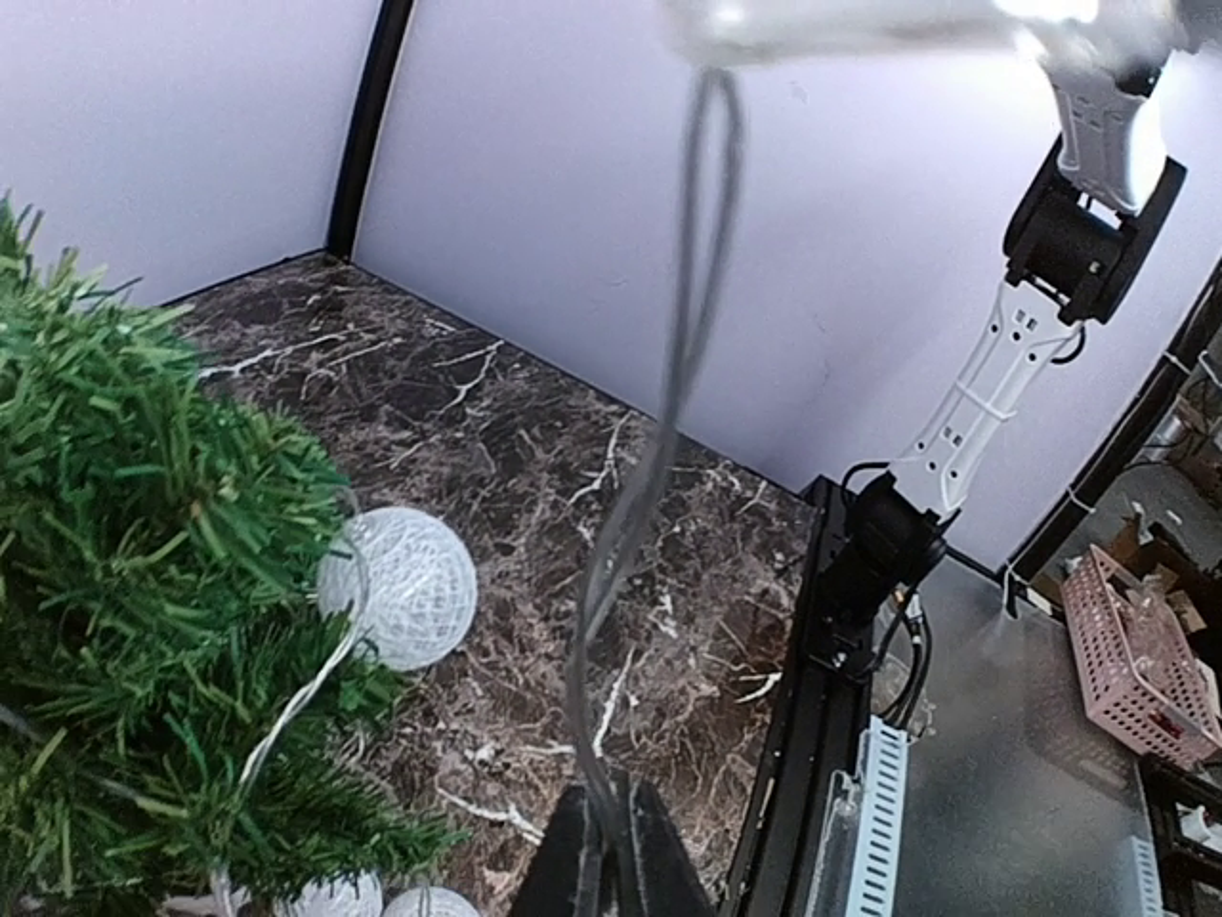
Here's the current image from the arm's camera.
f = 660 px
Prompt: Determine if the basket at pixel <1142, 686> sits right or left of the white ball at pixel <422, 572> in the picture.
Response: Right

Prompt: Is the white ball too wide to be grasped by fingers that can open only to 60 millimetres? Reply YES or NO.
Response: NO

Prompt: With respect to the white ball, is the foliage on the right or the left as seen in the photo?
Response: Left

Prompt: The basket at pixel <1142, 686> is the goal: which vertical direction on screen gets the foliage there?
Response: Down

